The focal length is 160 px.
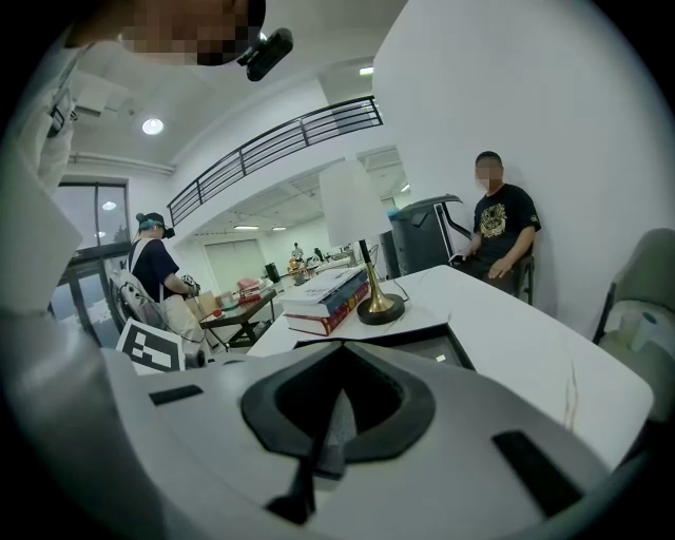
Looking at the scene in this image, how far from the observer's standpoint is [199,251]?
4.384 m

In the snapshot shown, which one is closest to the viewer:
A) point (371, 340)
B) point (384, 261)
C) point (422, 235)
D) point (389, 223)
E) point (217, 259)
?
point (371, 340)

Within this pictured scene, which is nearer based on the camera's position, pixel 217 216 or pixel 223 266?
pixel 217 216

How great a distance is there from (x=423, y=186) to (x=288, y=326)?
8.005ft

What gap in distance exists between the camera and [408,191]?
680.0 centimetres

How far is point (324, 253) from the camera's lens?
20.764 feet

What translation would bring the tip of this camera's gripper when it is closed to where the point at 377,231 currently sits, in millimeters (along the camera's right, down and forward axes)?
(80, -125, 209)

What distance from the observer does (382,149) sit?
8.274 feet

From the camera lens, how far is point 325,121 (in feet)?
8.337

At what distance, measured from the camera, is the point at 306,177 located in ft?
10.031

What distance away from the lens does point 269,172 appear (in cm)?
274.7

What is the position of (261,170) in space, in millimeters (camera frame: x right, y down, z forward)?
(-1644, -1975, 2755)

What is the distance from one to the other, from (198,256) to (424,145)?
655.2cm

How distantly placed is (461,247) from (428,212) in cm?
42.5

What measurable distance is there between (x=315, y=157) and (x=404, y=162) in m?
1.600

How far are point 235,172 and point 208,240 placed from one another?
334.1 centimetres

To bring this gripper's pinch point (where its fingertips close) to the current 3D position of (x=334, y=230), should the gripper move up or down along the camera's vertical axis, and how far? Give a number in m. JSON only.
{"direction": "up", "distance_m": 0.133}

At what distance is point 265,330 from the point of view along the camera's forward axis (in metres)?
1.409

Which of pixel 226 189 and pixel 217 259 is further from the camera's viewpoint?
pixel 217 259

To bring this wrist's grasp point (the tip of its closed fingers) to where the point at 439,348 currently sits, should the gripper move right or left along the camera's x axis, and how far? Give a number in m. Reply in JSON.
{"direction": "right", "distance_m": 0.172}

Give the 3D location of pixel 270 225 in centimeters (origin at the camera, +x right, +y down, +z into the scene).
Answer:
(-268.1, -157.7, 561.1)

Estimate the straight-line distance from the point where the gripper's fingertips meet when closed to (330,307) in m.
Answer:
0.289

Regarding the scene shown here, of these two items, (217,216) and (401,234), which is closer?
(401,234)

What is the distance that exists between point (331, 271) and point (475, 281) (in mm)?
500

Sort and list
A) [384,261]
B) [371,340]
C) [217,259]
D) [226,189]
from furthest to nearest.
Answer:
[217,259] > [226,189] > [384,261] > [371,340]

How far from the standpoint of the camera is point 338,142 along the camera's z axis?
251.1 centimetres

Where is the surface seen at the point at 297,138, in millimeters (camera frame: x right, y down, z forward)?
(-884, -2605, 2654)
